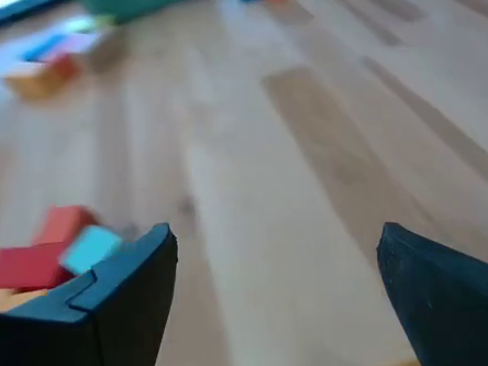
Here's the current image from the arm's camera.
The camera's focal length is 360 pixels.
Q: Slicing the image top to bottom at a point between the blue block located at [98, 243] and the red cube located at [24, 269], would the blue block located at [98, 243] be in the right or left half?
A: Right.
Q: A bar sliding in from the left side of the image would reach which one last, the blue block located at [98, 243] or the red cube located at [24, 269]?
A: The blue block.
